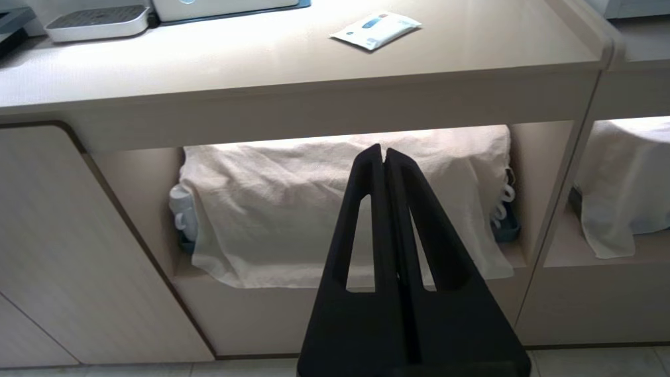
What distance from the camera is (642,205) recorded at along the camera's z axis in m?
0.924

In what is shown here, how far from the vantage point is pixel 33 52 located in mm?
846

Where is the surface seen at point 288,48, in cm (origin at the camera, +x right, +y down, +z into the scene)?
(-8.0, -23.9, 73.1)

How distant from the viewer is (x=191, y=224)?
40.03 inches

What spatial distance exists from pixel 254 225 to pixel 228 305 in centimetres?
23.1

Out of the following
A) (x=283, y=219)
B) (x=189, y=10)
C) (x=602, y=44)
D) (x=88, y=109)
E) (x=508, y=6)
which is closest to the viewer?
(x=602, y=44)

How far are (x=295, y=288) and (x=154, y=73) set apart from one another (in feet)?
1.846

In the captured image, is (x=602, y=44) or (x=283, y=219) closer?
(x=602, y=44)

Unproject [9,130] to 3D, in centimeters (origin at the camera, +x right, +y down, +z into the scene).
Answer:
(-53.1, -9.6, 71.2)

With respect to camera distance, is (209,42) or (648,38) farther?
(209,42)

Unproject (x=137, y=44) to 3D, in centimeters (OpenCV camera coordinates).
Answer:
(-37.4, -27.4, 81.7)

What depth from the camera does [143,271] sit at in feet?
3.219

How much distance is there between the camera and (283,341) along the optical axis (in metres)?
1.222

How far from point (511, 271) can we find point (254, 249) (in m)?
0.596

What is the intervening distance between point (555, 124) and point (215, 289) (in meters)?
0.820

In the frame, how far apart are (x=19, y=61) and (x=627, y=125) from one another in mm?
1211

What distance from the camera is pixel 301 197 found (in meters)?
0.980

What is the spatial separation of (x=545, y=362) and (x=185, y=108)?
1.156 metres

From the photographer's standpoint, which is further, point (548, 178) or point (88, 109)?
point (548, 178)

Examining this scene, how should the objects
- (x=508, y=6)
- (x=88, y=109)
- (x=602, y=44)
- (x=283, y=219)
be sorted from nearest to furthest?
(x=602, y=44)
(x=88, y=109)
(x=508, y=6)
(x=283, y=219)

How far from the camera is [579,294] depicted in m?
1.031

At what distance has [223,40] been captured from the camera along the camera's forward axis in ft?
2.571

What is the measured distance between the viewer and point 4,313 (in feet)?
3.725
